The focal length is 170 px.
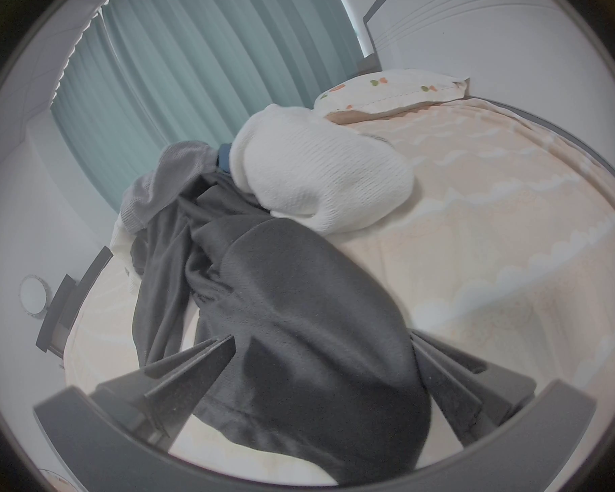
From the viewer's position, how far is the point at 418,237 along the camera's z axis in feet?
0.361

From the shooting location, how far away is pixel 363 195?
0.113 m

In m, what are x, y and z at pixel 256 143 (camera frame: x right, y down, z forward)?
(-0.040, -0.081, 0.125)

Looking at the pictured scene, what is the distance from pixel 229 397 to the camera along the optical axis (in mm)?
73

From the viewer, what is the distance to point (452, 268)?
85mm

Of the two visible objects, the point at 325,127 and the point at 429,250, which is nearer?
the point at 429,250

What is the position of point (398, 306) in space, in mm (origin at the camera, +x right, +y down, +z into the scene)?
(50, 33, 87)

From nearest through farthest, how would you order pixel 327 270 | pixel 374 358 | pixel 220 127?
pixel 374 358, pixel 327 270, pixel 220 127

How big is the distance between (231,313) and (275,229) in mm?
65

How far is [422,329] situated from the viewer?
0.239 feet

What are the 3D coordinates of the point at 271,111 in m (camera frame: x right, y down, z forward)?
(-0.032, -0.119, 0.130)

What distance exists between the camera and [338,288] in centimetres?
8.8

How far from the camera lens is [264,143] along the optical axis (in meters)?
0.122

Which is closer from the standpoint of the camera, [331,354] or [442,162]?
[331,354]

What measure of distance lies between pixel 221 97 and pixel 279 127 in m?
1.466

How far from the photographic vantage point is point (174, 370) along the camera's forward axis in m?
0.049

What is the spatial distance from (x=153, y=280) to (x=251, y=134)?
0.180 metres

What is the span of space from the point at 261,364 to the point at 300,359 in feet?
0.077

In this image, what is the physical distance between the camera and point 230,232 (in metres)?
0.112

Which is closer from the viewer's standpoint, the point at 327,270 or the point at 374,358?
the point at 374,358

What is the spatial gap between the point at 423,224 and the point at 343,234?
0.062m

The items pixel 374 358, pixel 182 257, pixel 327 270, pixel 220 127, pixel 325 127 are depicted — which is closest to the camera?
pixel 374 358

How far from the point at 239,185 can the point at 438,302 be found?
0.171m
